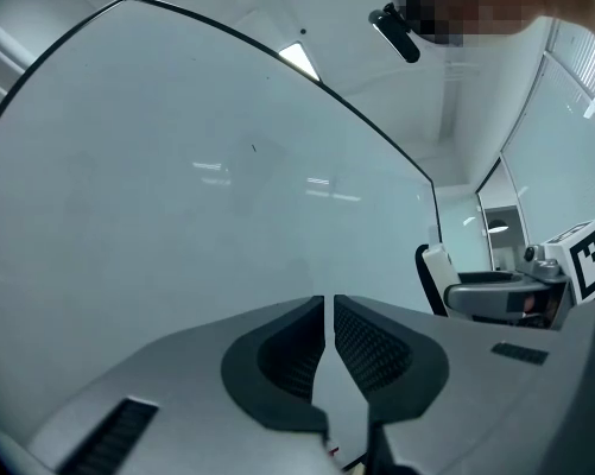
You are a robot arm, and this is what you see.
Seen from the camera, which is farther off, the point at (383,211) or the point at (463,102)? -> point at (463,102)
Seen from the camera, which is farther off, the point at (489,159) or the point at (360,119)? -> point at (489,159)
Seen from the camera, which is farther off, the point at (279,233) or the point at (442,152)? -> point at (442,152)
